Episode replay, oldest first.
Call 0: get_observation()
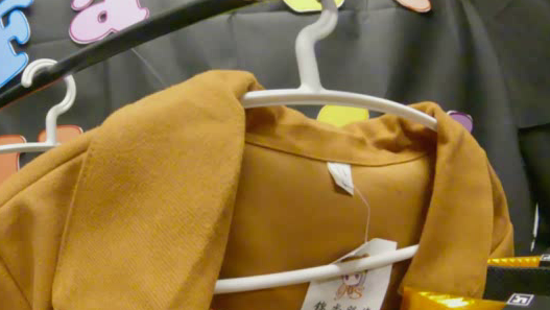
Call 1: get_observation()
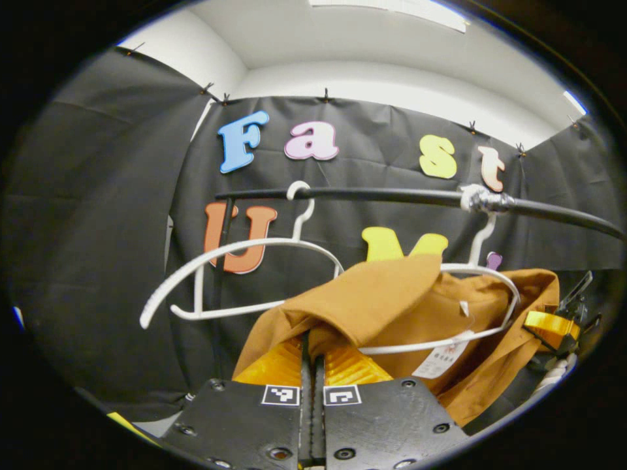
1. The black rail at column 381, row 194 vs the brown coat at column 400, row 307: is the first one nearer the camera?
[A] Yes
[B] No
[B]
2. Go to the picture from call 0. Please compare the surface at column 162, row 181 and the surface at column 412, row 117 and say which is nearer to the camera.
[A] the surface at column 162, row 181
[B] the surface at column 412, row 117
[A]
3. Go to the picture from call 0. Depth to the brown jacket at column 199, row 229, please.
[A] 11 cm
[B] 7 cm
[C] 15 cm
[A]
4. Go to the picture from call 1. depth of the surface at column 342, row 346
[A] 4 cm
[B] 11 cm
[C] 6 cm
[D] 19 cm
[B]
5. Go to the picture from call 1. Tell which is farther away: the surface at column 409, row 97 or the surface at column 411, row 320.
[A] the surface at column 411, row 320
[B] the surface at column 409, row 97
[B]
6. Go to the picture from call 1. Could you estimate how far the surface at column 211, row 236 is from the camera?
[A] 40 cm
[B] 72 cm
[B]
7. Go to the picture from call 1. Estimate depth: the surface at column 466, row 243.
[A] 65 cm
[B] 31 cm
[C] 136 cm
[A]
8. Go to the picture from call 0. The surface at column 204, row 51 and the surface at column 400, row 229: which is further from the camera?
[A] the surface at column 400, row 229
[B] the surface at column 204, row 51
[B]
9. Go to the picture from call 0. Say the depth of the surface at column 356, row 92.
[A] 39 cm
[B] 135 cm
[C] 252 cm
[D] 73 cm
[D]
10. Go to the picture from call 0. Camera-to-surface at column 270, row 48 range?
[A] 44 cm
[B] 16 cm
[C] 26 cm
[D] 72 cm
[D]
